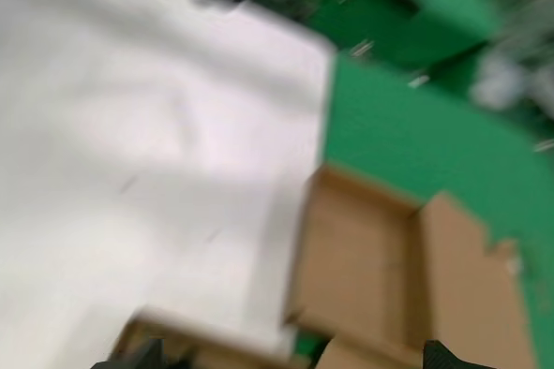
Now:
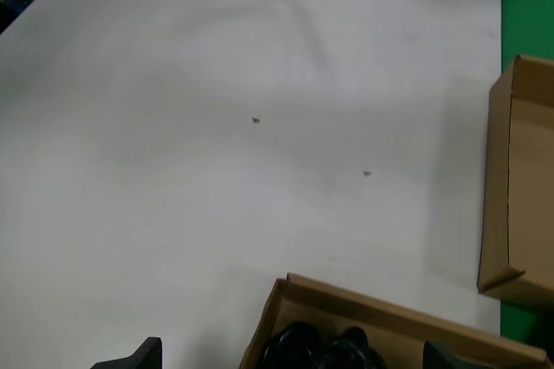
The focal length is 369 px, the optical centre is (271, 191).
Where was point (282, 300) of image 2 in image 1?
[134, 333]
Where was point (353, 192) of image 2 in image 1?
[201, 251]
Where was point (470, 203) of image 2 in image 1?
[283, 265]
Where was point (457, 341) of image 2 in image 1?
[256, 361]
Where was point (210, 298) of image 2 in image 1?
[71, 332]
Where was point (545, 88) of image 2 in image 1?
[340, 188]
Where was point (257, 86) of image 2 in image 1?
[135, 156]
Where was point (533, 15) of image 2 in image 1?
[344, 133]
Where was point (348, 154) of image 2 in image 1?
[201, 221]
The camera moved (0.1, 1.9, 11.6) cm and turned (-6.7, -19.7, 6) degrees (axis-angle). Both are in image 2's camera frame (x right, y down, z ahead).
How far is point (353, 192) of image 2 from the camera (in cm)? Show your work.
Match in image 1: (201, 251)
Lens distortion: small
Corrected for the turn = (201, 251) rotated by (6.7, 19.7, -6) degrees = (333, 207)
Shift in x = 333 - 353 = -20 px
Pixels from centre = 333 - 271 = 62 px
Depth = (focal length * move right - pixels from centre * move ahead) / shift = (369 * 0.1 - 62 * 11.6) / (-20) = (36.9 - 719.2) / (-20) = -682.3 / (-20) = 34.1 cm
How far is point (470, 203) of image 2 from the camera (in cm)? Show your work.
Match in image 1: (283, 265)
Lens distortion: small
Corrected for the turn = (283, 265) rotated by (6.7, 19.7, -6) degrees = (421, 216)
Shift in x = 421 - 470 = -49 px
Pixels from centre = 421 - 271 = 150 px
Depth = (focal length * move right - pixels from centre * move ahead) / shift = (369 * 0.1 - 150 * 11.6) / (-49) = (36.9 - 1740) / (-49) = -1703.1 / (-49) = 34.8 cm
